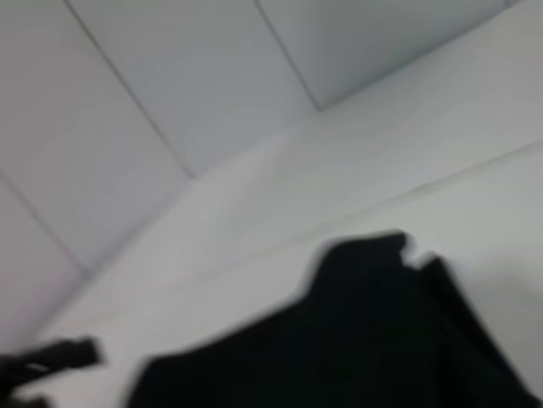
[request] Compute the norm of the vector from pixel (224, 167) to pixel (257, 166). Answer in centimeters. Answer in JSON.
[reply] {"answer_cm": 23.0}
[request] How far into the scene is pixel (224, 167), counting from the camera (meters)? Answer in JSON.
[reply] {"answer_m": 1.221}
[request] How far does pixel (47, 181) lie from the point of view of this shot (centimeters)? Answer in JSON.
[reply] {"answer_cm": 101.5}
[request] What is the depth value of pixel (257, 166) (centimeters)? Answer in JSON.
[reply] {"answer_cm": 100.9}
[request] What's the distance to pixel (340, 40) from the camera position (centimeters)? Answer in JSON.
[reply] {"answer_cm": 101.2}
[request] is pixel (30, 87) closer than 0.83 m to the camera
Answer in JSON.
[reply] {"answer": false}
